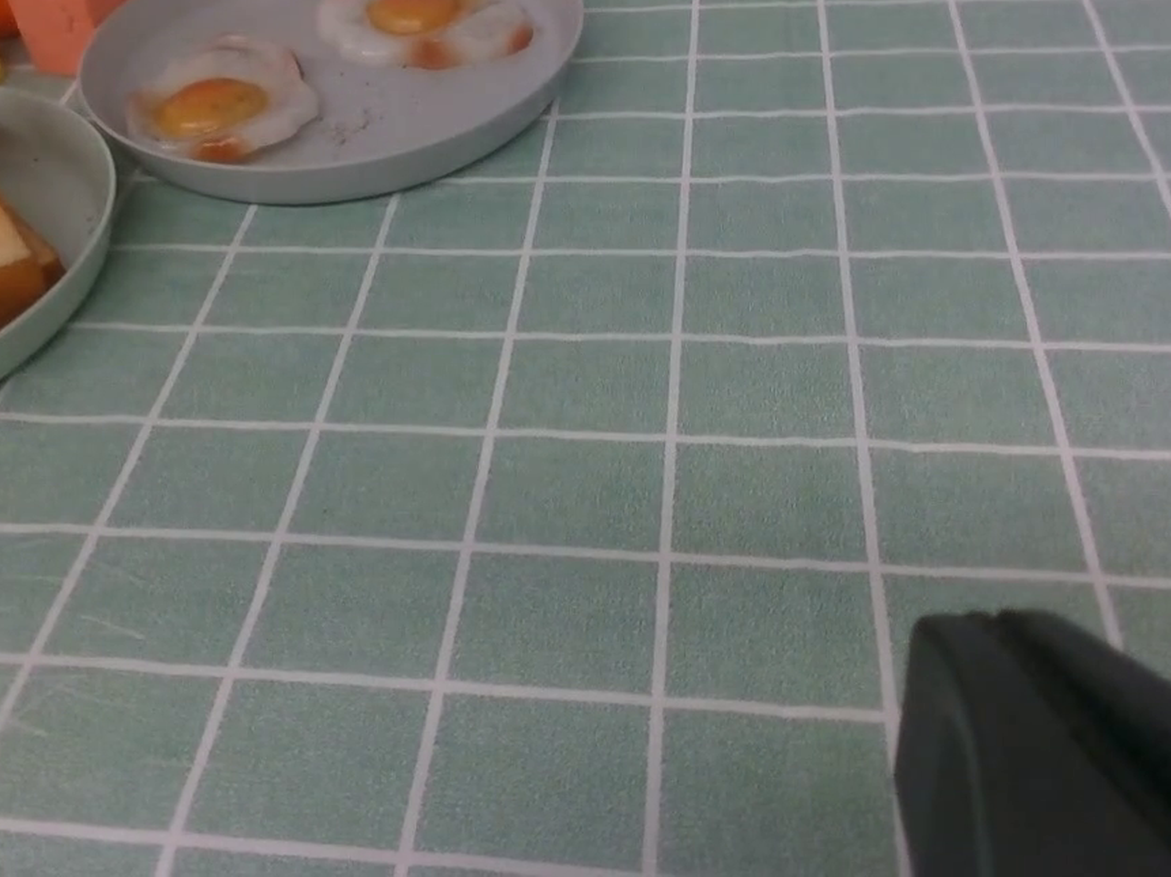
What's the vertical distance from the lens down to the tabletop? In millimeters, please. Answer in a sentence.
It's 229 mm up.
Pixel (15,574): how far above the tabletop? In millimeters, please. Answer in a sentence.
Its height is 0 mm.
